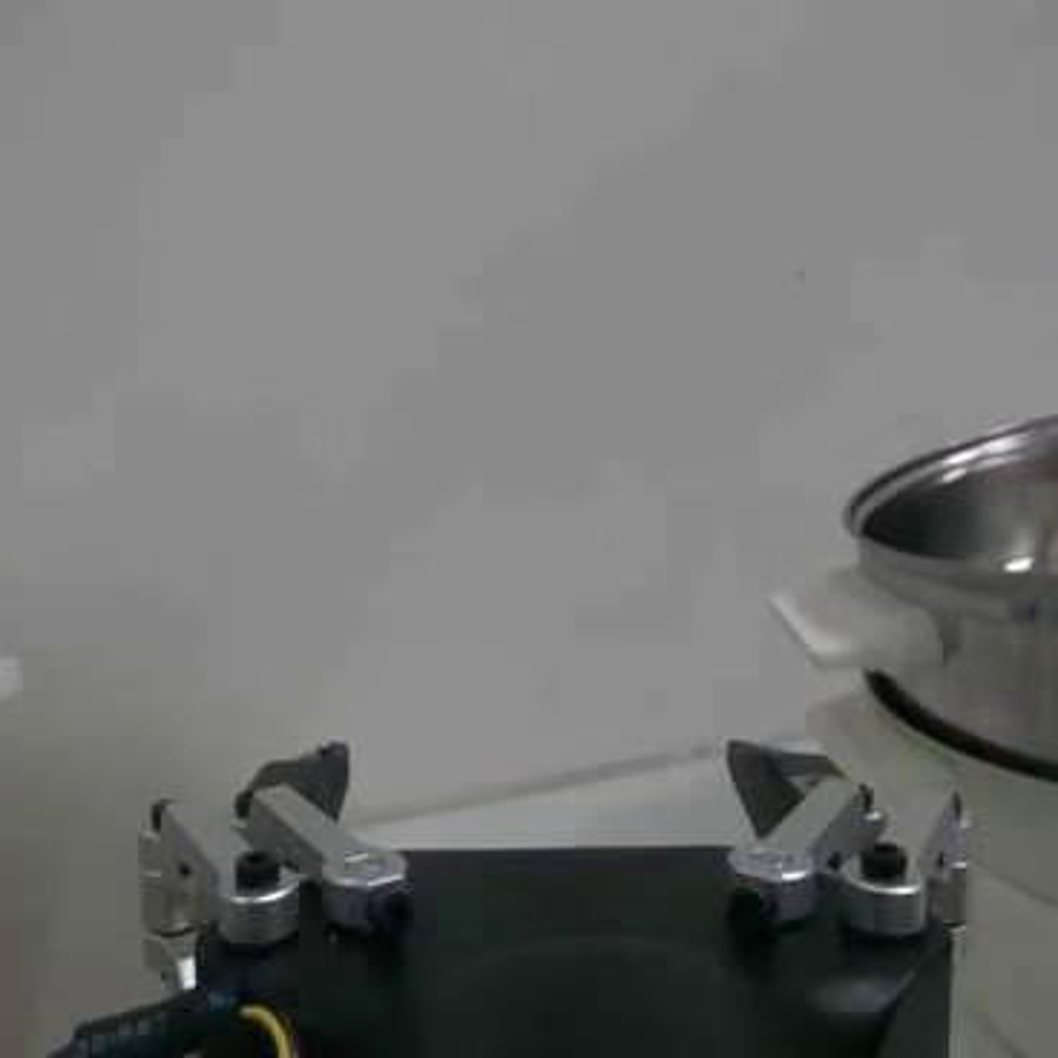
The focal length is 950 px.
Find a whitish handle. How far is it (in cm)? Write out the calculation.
Pixel: (863, 631)
Opposite edges: (805, 651), (913, 604)
Apparent size = sqrt((913 - 805)**2 + (651 - 604)**2) = 118 px
Real size ~ 4.3 cm
Distance from the camera = focal length * real size / apparent size = 950 * 4.3 / 118 = 34.6 cm
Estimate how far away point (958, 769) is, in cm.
34.7
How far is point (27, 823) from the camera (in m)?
0.79
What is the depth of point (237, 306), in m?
0.68
